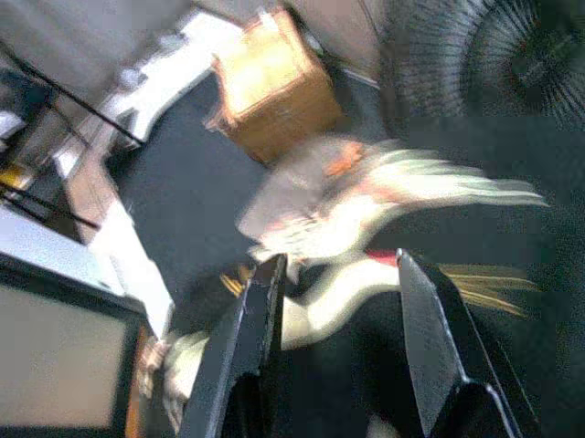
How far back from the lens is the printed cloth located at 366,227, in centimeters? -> 13.3 centimeters or so.
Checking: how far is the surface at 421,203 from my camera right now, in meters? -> The camera is 0.131 meters from the surface at 421,203.
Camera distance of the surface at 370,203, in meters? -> Around 0.137 meters.
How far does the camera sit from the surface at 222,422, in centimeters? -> 6.1 centimeters.
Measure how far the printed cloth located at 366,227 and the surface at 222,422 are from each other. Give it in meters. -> It's about 0.086 meters.
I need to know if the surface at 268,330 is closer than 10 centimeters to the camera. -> yep
